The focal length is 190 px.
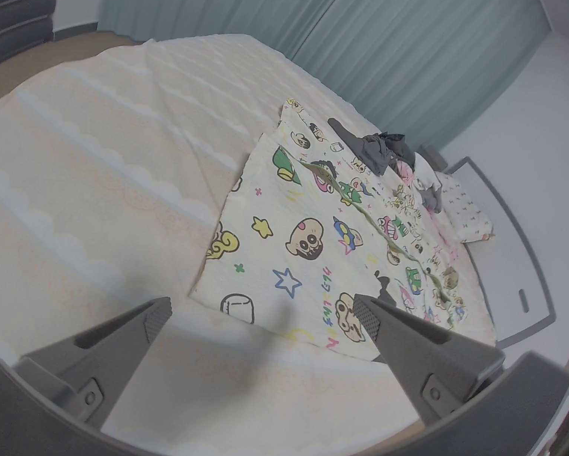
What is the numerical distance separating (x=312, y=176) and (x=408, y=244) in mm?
282

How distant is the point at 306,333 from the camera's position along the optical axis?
0.463ft

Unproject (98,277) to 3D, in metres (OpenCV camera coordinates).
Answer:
(-0.105, 0.032, 0.081)

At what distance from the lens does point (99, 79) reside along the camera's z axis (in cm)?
12.9

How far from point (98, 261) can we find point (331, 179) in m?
0.296

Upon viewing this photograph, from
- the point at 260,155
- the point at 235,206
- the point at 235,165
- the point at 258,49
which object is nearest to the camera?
the point at 235,206

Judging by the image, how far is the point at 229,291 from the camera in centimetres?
12.4

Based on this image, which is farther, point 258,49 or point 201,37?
point 258,49

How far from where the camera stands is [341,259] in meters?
0.203

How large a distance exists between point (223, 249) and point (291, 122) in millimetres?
289

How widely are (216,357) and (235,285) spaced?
0.048 meters

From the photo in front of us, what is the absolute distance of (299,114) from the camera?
38.4 centimetres

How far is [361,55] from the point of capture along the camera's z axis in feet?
3.392

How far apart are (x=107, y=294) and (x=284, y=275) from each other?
0.123 metres

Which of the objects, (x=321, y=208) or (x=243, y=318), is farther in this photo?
(x=321, y=208)

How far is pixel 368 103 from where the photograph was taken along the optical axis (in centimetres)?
133.6

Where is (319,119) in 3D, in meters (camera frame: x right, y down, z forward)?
(0.102, -0.290, 0.477)

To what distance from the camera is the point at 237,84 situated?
312mm

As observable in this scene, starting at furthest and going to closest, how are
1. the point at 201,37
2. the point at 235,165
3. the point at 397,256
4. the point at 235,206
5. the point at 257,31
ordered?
the point at 257,31
the point at 201,37
the point at 397,256
the point at 235,165
the point at 235,206

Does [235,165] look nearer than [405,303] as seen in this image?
Yes

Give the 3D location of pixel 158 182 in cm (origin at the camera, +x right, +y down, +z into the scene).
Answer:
(-10.1, -3.5, 13.3)

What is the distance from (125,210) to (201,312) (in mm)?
87

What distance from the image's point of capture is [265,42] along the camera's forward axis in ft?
3.214
